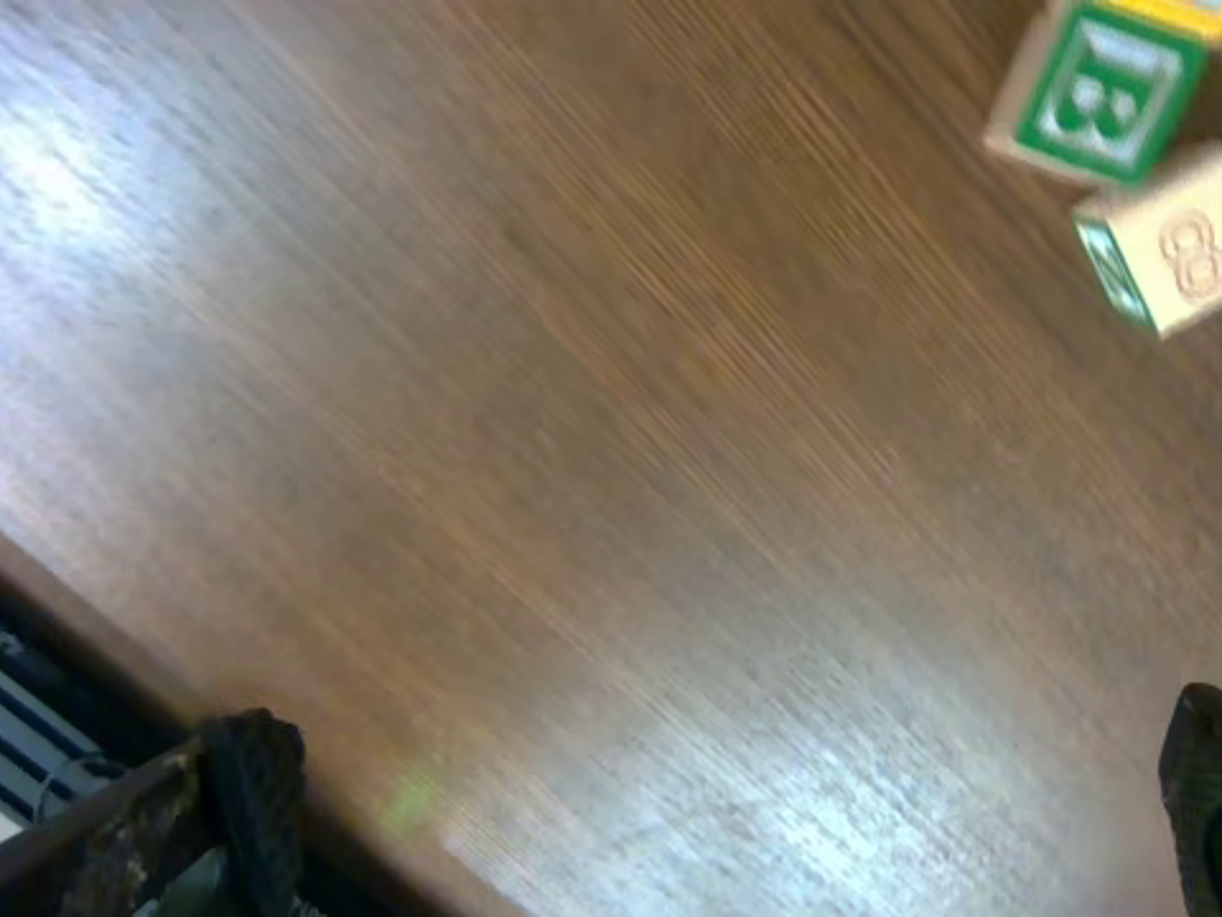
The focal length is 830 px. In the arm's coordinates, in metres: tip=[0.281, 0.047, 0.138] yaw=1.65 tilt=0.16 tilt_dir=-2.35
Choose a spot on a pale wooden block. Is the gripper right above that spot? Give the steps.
Pale wooden block: at (1182, 238)
Spot straight below the gripper: (758, 407)
Offset right in the picture ≈ 0.093 m
Offset up in the picture ≈ 0.051 m
Picture right, in the arm's axes = (cos(yaw), sin(yaw)) = (cos(1.65), sin(1.65)) = (-0.079, 0.997)
Picture up, in the arm's axes = (-sin(yaw), cos(yaw)) = (-0.997, -0.079)
Move = offset right · picture right + offset up · picture up = 0.093 · (-0.079, 0.997) + 0.051 · (-0.997, -0.079) = (-0.058, 0.089) m
New position = tip + move = (0.281, 0.047) + (-0.058, 0.089) = (0.223, 0.136) m
Length of the move = √((-0.058)² + 0.089²) = 0.106 m
Lined up (within 0.02 m)? 0.106 ≥ 0.02, so no
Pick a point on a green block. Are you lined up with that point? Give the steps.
Green block: at (1121, 75)
Spot straight below the gripper: (758, 407)
Offset right in the picture ≈ 0.075 m
Offset up in the picture ≈ 0.083 m
Picture right, in the arm's axes = (cos(yaw), sin(yaw)) = (cos(1.65), sin(1.65)) = (-0.079, 0.997)
Picture up, in the arm's axes = (-sin(yaw), cos(yaw)) = (-0.997, -0.079)
Move = offset right · picture right + offset up · picture up = 0.075 · (-0.079, 0.997) + 0.083 · (-0.997, -0.079) = (-0.089, 0.068) m
New position = tip + move = (0.281, 0.047) + (-0.089, 0.068) = (0.192, 0.115) m
Length of the move = √((-0.089)² + 0.068²) = 0.112 m
Lined up (within 0.02 m)? 0.112 ≥ 0.02, so no
